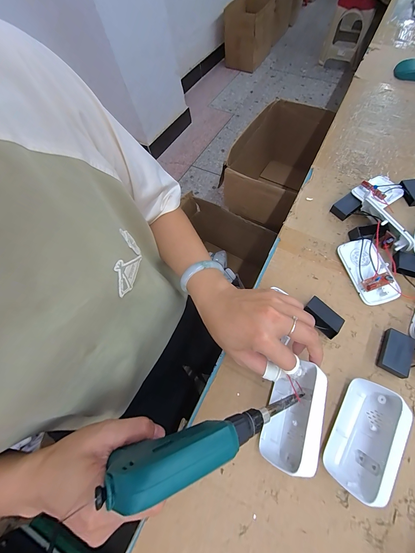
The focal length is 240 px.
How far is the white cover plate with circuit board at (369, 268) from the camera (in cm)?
35.2
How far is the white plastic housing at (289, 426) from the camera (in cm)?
25.5
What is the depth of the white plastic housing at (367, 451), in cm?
24.6
